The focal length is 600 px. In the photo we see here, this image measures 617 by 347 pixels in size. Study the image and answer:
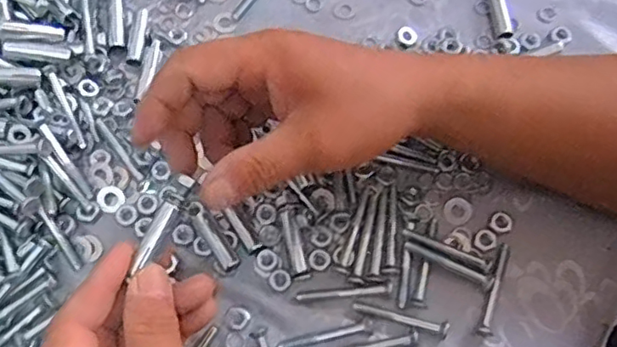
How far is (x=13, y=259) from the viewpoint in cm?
34.5

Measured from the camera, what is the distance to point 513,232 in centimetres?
36.6

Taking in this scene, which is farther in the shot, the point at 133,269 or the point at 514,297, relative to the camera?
the point at 514,297

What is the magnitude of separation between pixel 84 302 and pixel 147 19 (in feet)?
0.74

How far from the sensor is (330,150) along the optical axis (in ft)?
0.94

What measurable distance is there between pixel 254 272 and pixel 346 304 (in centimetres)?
5.7

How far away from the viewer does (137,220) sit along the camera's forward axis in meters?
0.36

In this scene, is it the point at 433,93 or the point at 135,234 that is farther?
the point at 135,234

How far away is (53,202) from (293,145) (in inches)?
6.66

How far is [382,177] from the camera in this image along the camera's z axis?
14.66 inches

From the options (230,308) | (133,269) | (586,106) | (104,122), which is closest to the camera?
(133,269)

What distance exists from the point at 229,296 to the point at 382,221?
0.10 meters

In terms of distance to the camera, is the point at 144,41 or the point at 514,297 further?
the point at 144,41

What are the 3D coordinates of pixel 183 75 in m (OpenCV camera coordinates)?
(-0.059, -0.046, 0.282)

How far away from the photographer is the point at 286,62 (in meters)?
0.28

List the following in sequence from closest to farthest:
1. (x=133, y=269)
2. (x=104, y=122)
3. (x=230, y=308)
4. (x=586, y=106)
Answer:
1. (x=133, y=269)
2. (x=586, y=106)
3. (x=230, y=308)
4. (x=104, y=122)

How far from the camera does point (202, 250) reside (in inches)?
14.02

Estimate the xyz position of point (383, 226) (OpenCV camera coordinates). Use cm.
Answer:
(4.6, 3.2, 36.1)

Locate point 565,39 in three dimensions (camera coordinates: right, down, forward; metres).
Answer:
(0.175, -0.091, 0.403)

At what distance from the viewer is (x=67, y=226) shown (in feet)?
1.19

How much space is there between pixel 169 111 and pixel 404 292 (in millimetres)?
169

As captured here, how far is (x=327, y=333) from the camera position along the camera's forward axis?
1.122 feet

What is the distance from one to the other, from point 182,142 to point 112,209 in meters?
0.09
